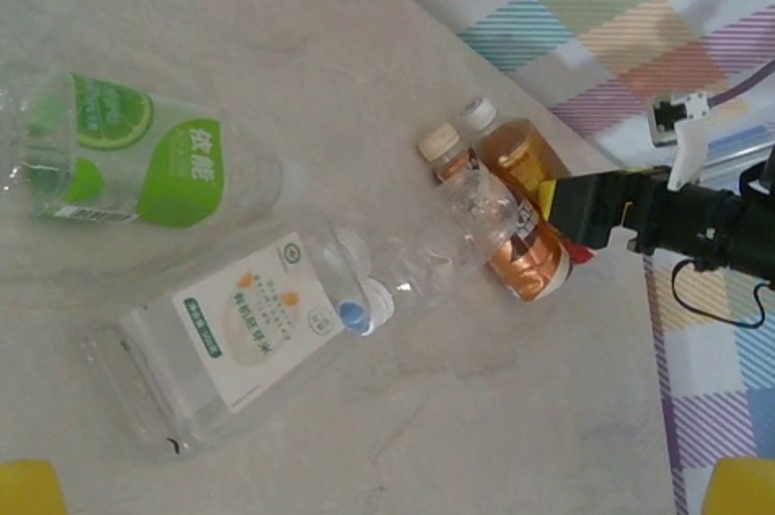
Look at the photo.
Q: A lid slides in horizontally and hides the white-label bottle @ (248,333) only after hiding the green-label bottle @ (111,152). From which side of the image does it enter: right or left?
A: Left.
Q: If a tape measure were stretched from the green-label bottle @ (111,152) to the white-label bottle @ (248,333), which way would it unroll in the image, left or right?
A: Right.
